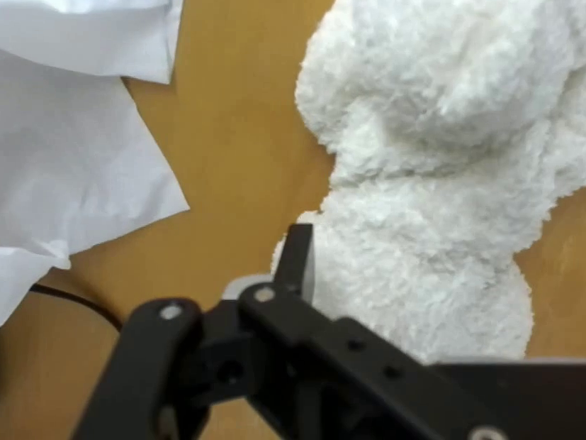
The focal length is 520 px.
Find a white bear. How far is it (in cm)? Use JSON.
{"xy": [464, 87], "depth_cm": 12.8}
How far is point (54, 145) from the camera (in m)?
0.207
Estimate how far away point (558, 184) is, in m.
0.183
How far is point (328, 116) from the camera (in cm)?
18.4
